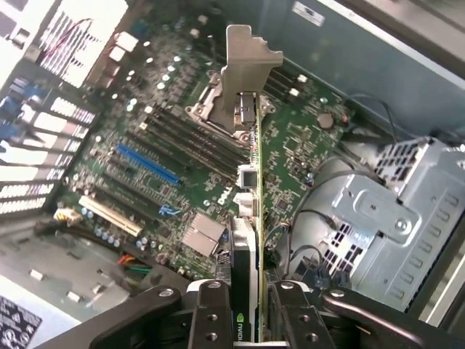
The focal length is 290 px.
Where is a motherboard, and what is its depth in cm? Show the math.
Position in the image: (154, 183)
Edges: (106, 96), (294, 210)
Span in the image = √((294 − 106)² + (210 − 96)²) = 220 px
Actual span ≈ 28.7 cm
Depth = focal length × actual span ÷ span in the image = 290 × 28.7 ÷ 220 = 37.8 cm
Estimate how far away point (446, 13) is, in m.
0.394
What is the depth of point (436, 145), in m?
0.301
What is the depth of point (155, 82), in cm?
37.3
